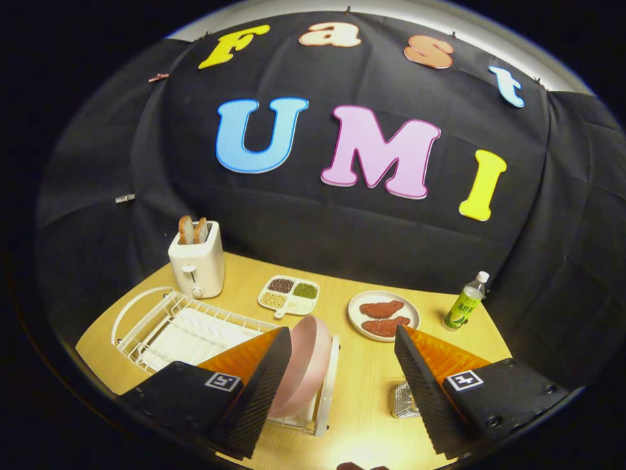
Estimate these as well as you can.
So is the dish rack @ (185, 326) further from the camera than 68 centimeters, would you say? Answer yes or no.
No
Which has the lower depth value, the point at (242, 225) or the point at (345, 397)?
The point at (345, 397) is closer.
Tell me how far it is between the point at (227, 341) and the dish rack @ (185, 326). Measure in cm.
~11.7 centimeters
The point at (405, 164) and the point at (227, 341): which one is nearer to the camera?
Pretty sure it's the point at (227, 341).
How far does the point at (370, 93) lie from the point of view of this shot, in cm?
Roughly 49.1 centimeters from the viewpoint.
Please report the distance between the lens and the point at (428, 269). Measure in cm.
That's 70.5 centimeters.
Quick one: depth of the point at (190, 122), in cm?
Roughly 58.5 centimeters.
